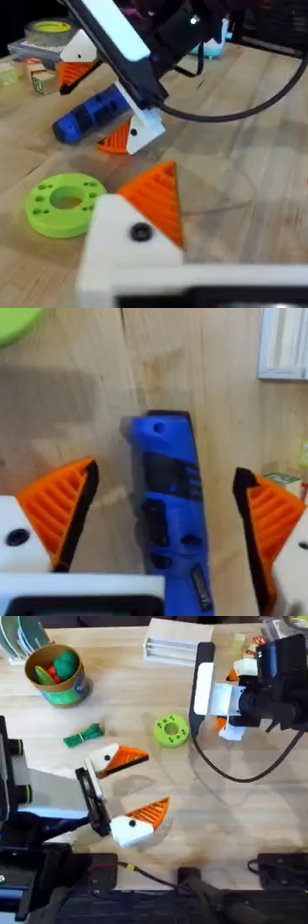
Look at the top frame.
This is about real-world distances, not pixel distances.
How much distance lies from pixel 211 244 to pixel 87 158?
0.697 feet

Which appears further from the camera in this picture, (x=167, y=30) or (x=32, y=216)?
(x=167, y=30)

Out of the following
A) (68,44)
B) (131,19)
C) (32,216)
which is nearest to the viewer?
(32,216)

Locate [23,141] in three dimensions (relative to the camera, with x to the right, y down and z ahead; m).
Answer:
(-0.192, -0.018, 0.471)

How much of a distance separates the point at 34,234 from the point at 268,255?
0.835ft

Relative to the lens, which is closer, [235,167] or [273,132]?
[235,167]

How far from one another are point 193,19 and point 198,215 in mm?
233

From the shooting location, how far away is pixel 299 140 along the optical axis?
527 mm

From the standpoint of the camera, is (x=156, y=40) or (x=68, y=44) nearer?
(x=156, y=40)

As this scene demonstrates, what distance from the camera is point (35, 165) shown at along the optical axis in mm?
430

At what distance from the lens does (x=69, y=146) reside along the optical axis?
18.45 inches

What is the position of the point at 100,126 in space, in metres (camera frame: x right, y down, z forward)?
(-0.086, -0.045, 0.513)

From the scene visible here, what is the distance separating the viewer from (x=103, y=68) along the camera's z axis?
706 mm

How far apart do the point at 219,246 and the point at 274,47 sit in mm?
1698

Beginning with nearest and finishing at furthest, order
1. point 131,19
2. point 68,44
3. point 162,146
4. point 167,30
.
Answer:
point 167,30 < point 68,44 < point 162,146 < point 131,19

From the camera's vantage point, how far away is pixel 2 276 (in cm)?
30.0

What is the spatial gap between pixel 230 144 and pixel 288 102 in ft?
0.76

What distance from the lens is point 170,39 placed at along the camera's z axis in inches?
14.77

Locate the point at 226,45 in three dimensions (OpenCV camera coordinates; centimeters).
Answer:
(21.4, -31.9, 91.2)

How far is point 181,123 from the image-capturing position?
54.2 centimetres

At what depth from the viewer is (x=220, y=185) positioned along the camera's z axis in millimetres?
423

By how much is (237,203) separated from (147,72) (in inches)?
7.83

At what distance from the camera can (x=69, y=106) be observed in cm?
56.3
